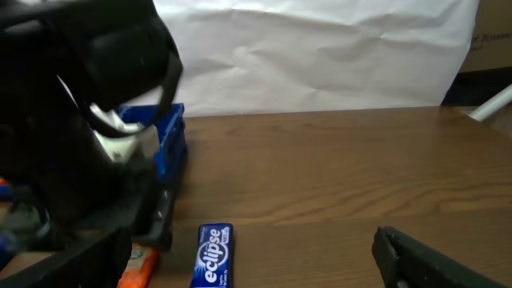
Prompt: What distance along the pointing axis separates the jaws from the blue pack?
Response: approx. 0.101m

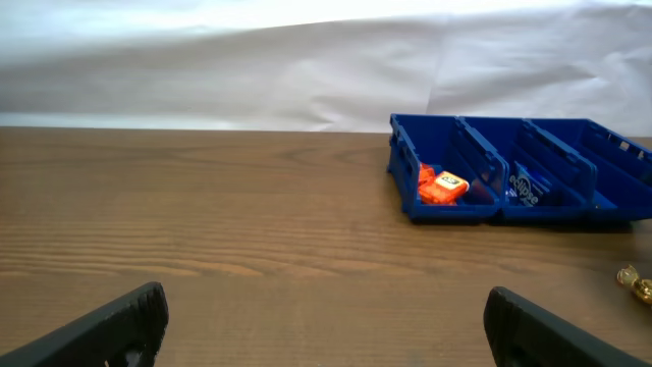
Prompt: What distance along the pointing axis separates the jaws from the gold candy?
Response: approx. 0.192m

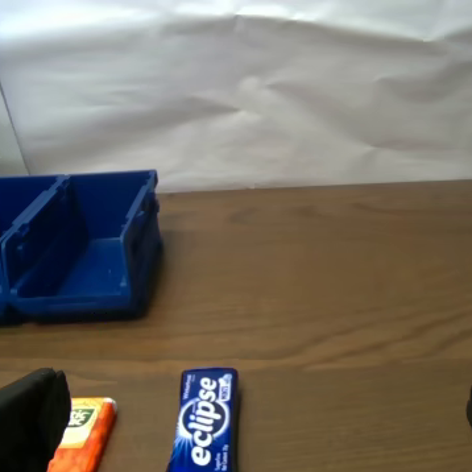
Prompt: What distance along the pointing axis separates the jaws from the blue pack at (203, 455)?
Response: approx. 0.084m

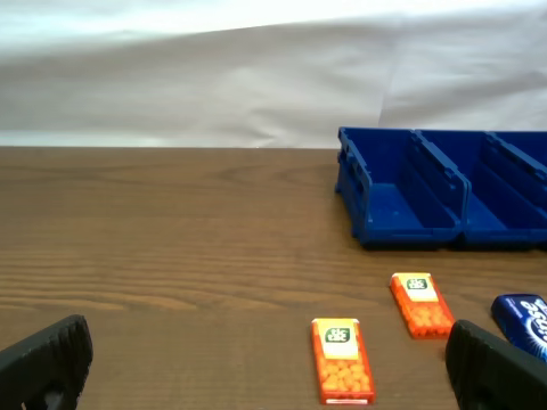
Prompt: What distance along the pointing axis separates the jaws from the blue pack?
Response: approx. 0.151m

